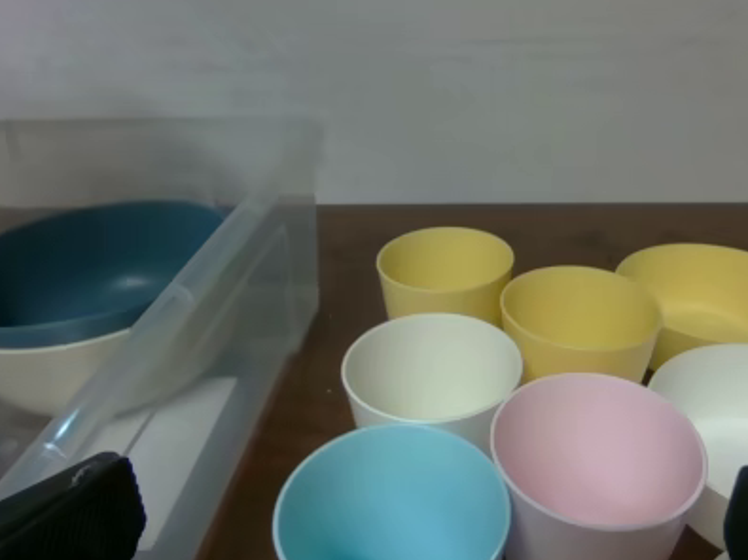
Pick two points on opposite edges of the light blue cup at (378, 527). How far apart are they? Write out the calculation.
Physical span ~ 7.5 cm
Opposite edges: (273, 527), (508, 527)
Apparent span = 508 - 273 = 235 px
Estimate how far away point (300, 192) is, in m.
0.37
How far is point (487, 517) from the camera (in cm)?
21.3
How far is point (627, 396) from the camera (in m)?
0.25
